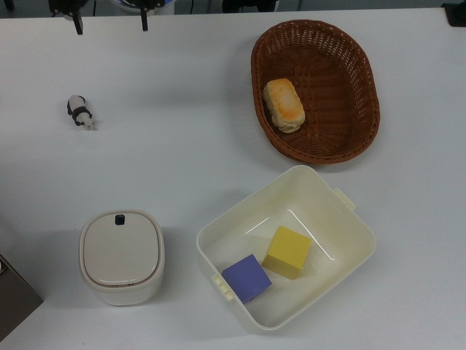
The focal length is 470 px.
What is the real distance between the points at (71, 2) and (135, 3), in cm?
8.5
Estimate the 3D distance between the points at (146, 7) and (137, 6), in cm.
1.1
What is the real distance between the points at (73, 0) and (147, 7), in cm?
9.8
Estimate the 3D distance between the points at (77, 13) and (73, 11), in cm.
2.0
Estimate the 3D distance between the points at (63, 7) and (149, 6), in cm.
11.4
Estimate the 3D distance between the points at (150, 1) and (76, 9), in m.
0.099
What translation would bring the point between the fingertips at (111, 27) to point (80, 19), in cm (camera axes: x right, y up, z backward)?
-4.3, 0.8, 1.3
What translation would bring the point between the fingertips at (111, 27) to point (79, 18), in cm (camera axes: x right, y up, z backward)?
-4.3, 0.6, 1.8
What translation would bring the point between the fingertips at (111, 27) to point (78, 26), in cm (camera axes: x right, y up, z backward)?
-4.3, -0.5, 2.1
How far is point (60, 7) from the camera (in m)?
0.624
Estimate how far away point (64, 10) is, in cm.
63.0
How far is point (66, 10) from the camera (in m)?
0.624
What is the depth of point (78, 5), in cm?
61.1
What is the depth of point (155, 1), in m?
0.618
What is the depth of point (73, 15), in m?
0.632
